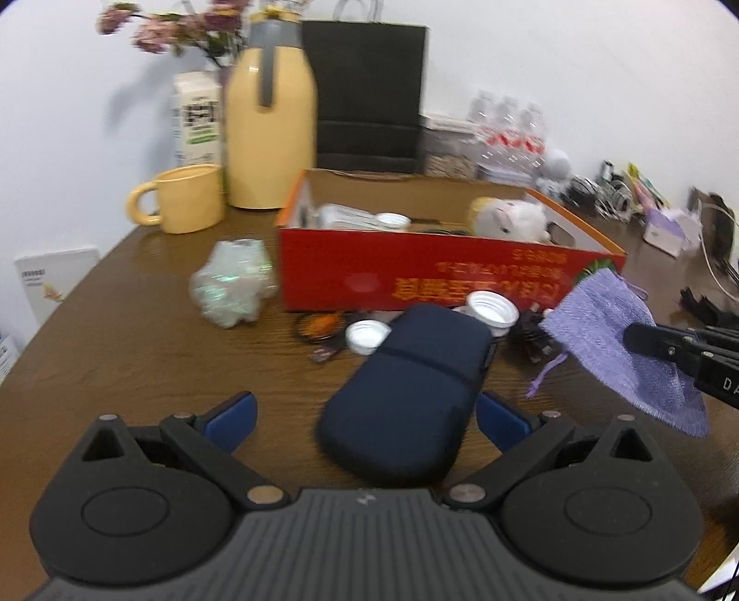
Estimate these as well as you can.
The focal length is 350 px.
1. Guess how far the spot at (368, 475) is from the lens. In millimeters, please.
153
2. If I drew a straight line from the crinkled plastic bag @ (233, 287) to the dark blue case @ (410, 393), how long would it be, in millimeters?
139
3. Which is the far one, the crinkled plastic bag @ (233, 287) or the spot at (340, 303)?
spot at (340, 303)
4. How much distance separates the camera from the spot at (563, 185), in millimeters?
727
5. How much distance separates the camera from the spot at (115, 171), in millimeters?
628
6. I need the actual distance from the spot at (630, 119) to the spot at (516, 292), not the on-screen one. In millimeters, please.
884
